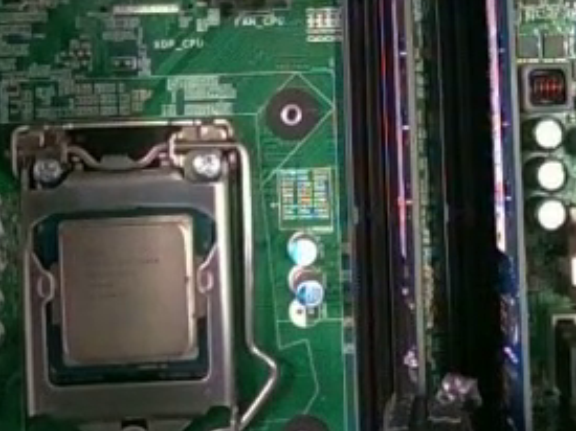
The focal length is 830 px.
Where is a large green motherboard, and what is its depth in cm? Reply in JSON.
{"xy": [38, 293], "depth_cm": 18.3}
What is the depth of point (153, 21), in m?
0.192
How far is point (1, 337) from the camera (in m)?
0.186
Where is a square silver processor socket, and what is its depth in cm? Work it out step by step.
Position in the image: (128, 268)
Opposite edges: (123, 219), (131, 363)
Size in pixels = sqrt((131 - 123)^2 + (363 - 219)^2) = 144 px
Real size: about 3.2 cm
Depth = focal length * real size / size in pixels = 830 * 3.2 / 144 = 18.4 cm
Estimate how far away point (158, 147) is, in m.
0.188
